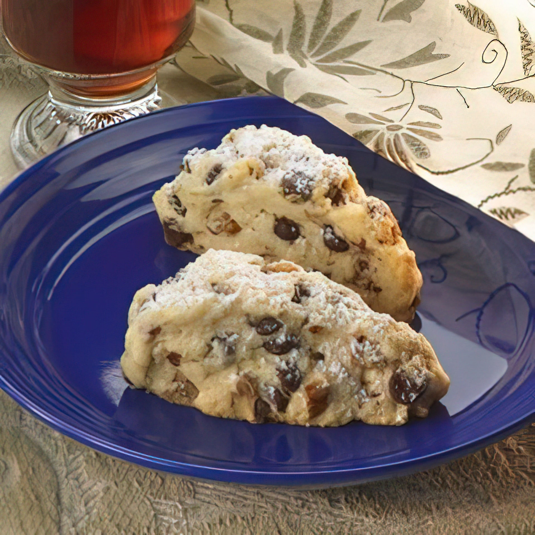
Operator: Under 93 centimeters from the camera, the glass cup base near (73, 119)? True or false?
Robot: true
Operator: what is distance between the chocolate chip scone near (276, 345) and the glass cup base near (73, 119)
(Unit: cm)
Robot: 20.2 centimeters
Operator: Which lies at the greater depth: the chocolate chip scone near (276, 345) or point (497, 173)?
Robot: point (497, 173)
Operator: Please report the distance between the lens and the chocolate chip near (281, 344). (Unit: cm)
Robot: 33.3 centimeters
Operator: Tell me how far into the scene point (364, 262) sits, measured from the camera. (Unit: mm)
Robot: 375 millimeters
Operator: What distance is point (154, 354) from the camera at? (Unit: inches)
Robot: 13.3 inches
